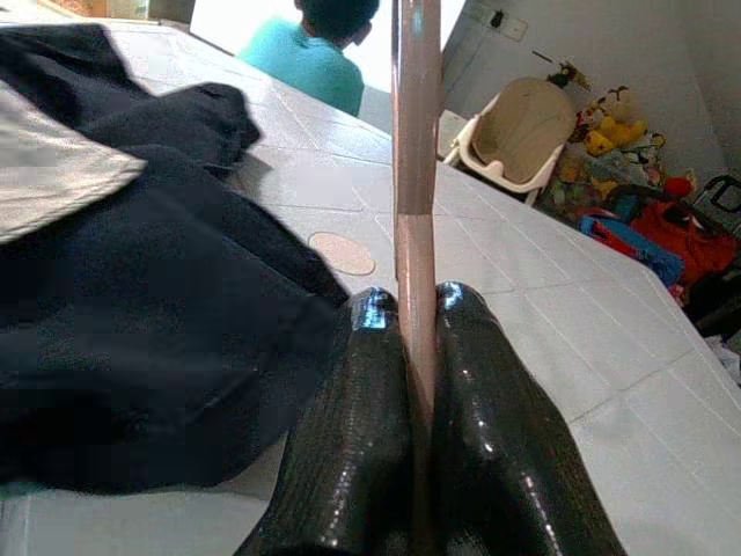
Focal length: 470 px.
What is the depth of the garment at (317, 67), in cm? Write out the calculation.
Real size: about 23.4 cm
Edge pixels: (256, 35), (362, 90)
Size in the image = sqrt((362 - 256)^2 + (90 - 35)^2) = 119 px
Distance from the camera = focal length * real size / size in the image = 470 * 23.4 / 119 = 92.4 cm
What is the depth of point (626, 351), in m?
0.412
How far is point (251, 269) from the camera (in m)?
0.193
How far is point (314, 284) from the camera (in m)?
0.238
